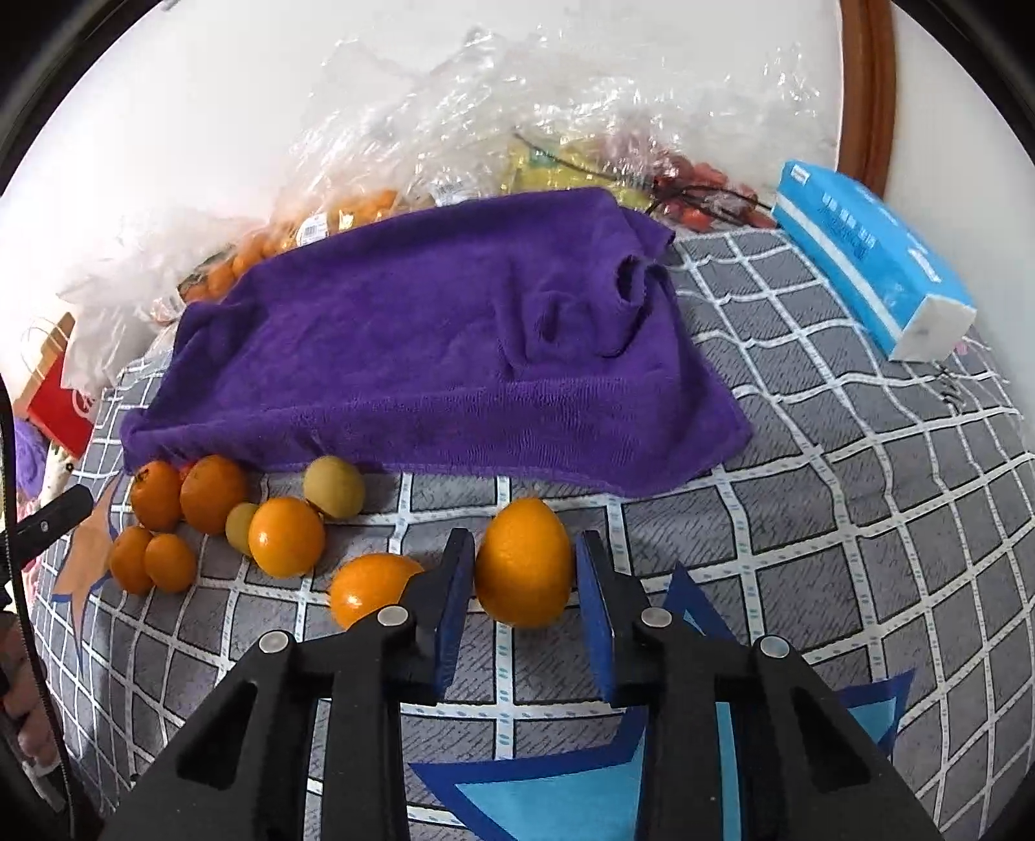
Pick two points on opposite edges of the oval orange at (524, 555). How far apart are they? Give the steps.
True size ≈ 4.0 cm
Edges: (524, 497), (524, 629)
Apparent size = 629 − 497 = 132 px
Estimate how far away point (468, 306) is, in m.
0.23
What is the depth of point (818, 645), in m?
0.09
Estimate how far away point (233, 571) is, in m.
0.15
